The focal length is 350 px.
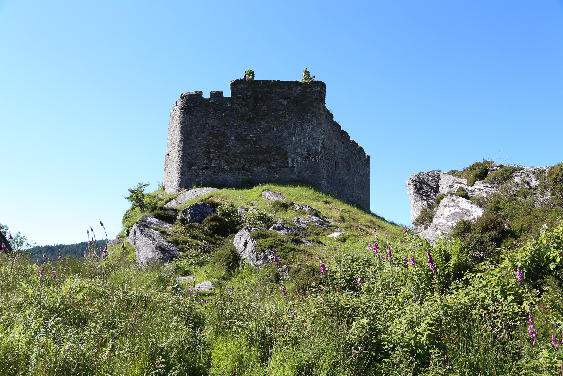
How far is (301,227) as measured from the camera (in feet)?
42.9

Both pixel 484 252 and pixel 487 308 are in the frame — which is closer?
pixel 487 308

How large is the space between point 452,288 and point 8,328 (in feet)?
20.4

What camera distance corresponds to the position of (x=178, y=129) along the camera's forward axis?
21.6 metres

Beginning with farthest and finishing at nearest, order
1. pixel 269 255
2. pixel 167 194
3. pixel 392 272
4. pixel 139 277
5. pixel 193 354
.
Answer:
pixel 167 194, pixel 269 255, pixel 139 277, pixel 392 272, pixel 193 354

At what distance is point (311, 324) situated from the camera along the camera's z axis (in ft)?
15.2

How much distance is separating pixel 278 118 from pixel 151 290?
16.9m

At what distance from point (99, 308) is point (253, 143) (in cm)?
1723

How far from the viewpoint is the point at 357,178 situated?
2778 cm

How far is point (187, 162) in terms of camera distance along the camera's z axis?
21.0 meters

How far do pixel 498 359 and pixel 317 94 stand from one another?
19.7 m

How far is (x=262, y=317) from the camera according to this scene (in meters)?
4.83

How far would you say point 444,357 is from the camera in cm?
391

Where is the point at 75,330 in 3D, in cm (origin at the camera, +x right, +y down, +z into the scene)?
(-251, 173, 421)

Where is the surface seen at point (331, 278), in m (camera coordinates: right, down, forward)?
(1.00, 1.81, 6.94)

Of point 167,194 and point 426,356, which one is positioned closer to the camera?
point 426,356

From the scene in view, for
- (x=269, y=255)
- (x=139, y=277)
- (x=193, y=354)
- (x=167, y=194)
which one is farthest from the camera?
(x=167, y=194)

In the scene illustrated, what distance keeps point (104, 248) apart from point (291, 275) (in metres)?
4.34

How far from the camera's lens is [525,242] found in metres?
6.14

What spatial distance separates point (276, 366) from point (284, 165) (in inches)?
704

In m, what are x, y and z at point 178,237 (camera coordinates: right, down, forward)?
(-3.53, 1.67, 11.80)

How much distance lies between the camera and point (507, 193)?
28.3ft

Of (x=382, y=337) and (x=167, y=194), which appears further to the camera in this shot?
(x=167, y=194)
